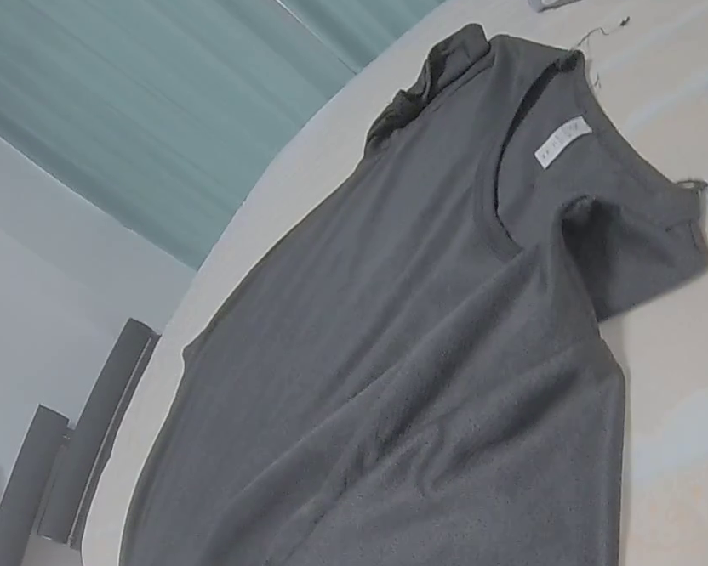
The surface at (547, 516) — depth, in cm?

Approximately 9.9 cm

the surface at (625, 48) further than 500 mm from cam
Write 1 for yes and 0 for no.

0

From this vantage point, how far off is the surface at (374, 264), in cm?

Approximately 29.2 cm

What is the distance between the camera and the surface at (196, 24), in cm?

Approximately 173.9 cm

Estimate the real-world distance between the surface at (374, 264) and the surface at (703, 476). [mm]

Approximately 236 mm

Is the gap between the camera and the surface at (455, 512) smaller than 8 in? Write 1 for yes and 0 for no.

1

